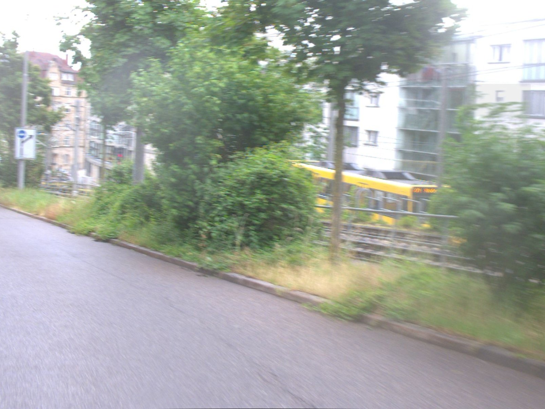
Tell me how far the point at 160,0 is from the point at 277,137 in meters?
5.70

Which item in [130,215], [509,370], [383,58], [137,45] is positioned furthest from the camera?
[130,215]

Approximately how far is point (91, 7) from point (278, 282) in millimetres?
10730

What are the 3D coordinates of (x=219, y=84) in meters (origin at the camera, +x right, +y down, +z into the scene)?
(-0.94, -2.10, 20.64)

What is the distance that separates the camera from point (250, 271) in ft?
55.5

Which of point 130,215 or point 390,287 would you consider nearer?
point 390,287

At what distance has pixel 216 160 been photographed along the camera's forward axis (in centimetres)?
2092

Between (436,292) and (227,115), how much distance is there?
9739mm

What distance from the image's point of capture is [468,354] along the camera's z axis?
9.93 metres

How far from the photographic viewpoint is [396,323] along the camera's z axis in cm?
1148

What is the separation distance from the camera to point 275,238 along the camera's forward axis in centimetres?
1795

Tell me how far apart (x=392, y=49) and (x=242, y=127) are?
6.26m

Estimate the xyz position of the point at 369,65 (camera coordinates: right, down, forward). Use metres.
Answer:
(1.28, -1.83, 15.46)

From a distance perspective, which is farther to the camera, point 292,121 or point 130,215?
point 130,215

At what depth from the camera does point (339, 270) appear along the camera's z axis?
14.4 m

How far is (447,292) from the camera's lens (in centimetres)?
1155

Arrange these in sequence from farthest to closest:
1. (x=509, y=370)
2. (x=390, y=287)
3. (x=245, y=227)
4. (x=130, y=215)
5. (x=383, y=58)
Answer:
(x=130, y=215)
(x=245, y=227)
(x=383, y=58)
(x=390, y=287)
(x=509, y=370)

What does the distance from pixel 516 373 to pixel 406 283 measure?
311cm

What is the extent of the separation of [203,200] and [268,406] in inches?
529

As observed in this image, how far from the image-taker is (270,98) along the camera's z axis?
20.8 meters

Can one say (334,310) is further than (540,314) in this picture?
Yes

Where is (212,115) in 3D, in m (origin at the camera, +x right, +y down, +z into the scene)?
(-1.08, -1.58, 20.89)

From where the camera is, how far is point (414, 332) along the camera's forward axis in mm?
10982
